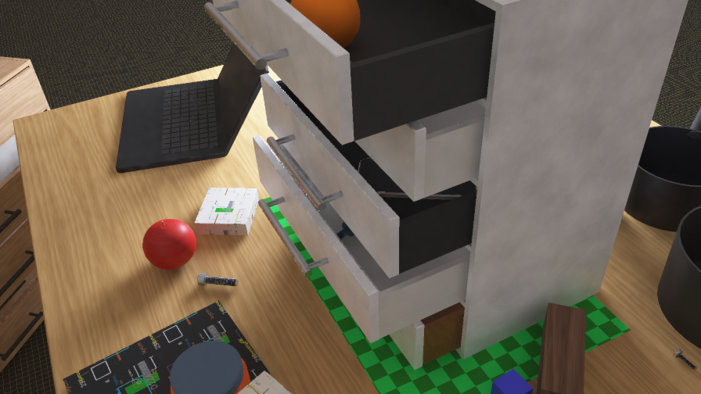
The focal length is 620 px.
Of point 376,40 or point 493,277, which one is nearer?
point 376,40

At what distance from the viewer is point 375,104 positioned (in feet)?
1.75

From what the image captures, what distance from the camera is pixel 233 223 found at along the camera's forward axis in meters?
1.02

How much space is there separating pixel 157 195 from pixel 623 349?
2.644 ft

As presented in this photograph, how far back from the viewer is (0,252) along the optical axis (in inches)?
55.70

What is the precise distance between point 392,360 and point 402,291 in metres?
0.17

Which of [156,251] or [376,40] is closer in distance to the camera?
[376,40]

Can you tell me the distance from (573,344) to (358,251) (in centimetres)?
29.8

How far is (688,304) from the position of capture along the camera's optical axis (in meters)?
0.81

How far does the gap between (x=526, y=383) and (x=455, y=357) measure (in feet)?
0.34

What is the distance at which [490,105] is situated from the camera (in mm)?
582

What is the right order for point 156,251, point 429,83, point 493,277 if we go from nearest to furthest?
point 429,83 < point 493,277 < point 156,251

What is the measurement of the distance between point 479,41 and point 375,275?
36.2 centimetres

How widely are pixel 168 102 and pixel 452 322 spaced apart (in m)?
0.88

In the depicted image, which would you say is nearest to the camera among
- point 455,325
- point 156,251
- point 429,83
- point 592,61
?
point 429,83

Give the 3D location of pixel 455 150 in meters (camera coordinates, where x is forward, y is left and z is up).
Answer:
(0.612, -0.104, 0.046)

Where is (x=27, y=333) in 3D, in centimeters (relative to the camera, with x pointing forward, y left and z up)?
(167.8, 87.3, -36.9)

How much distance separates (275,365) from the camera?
834mm

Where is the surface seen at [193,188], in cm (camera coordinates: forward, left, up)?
(114.5, 29.0, 1.5)

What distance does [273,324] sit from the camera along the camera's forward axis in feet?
2.91

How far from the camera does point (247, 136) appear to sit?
4.180 ft

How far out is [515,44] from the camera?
1.811 ft
